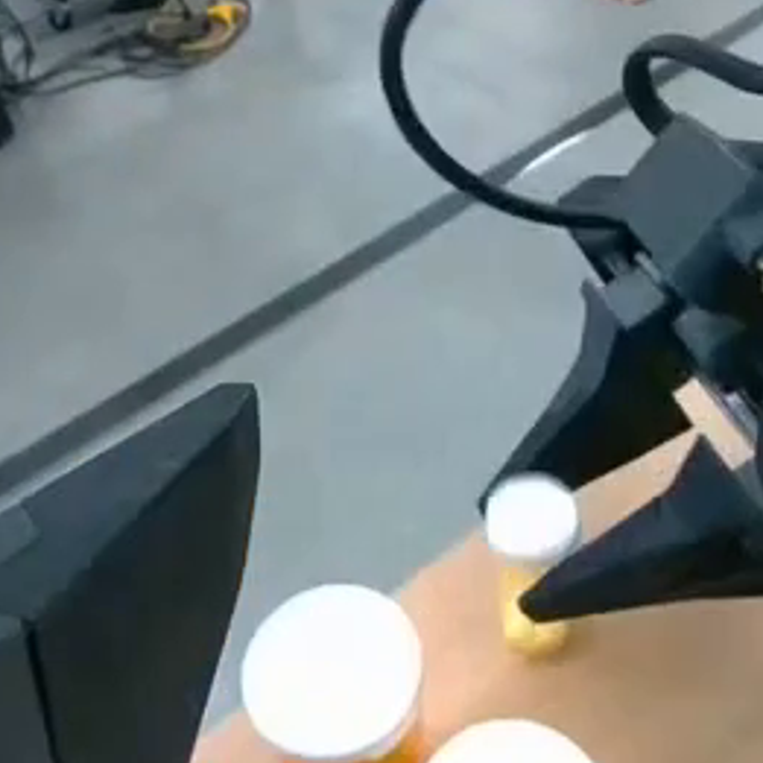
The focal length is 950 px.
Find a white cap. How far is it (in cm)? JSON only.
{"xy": [337, 656], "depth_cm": 23.8}
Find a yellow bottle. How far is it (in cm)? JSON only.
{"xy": [530, 513], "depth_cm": 27.2}
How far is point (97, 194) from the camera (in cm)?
227.7
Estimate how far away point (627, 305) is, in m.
0.279
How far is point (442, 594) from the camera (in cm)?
32.2
